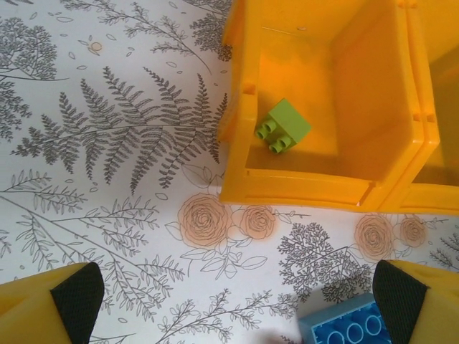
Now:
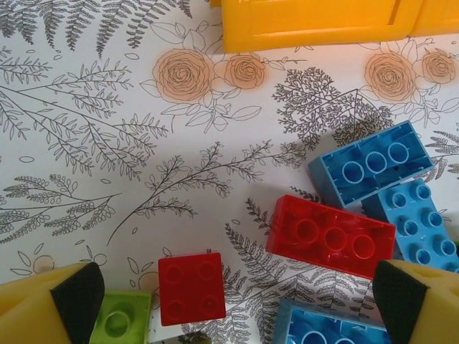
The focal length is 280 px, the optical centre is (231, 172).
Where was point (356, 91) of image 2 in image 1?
[346, 248]
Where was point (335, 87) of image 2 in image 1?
[329, 244]
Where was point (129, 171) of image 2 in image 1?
[145, 312]
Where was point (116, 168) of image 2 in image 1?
[134, 308]
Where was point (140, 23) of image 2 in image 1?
[172, 163]
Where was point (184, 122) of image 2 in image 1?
[199, 267]
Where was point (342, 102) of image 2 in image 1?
[333, 258]
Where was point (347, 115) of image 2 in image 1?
[336, 270]
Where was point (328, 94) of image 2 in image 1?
[323, 249]
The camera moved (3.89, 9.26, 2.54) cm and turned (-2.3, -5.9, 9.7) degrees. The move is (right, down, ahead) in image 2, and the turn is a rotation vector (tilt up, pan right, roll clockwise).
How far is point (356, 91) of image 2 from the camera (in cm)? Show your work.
Same point in image 1: (346, 248)
Lens distortion: small
With the camera's turn undone = (346, 248) rotated by (2.3, 5.9, -9.7) degrees = (391, 216)
Parallax in y = 216 - 91 = 125 px
Pixels from centre = 216 - 172 = 44 px
Depth = (focal length · move down - pixels from centre · move ahead) / parallax = (280 · 9.26 - 44 · 2.54) / 125 = (2592.8 - 111.76) / 125 = 2481.04 / 125 = 19.8 cm
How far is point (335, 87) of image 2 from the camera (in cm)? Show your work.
Same point in image 1: (329, 244)
Lens distortion: small
With the camera's turn undone = (329, 244) rotated by (2.3, 5.9, -9.7) degrees = (372, 215)
Parallax in y = 215 - 87 = 128 px
Pixels from centre = 215 - 172 = 43 px
Depth = (focal length · move down - pixels from centre · move ahead) / parallax = (280 · 9.26 - 43 · 2.54) / 128 = (2592.8 - 109.22) / 128 = 2483.58 / 128 = 19.4 cm
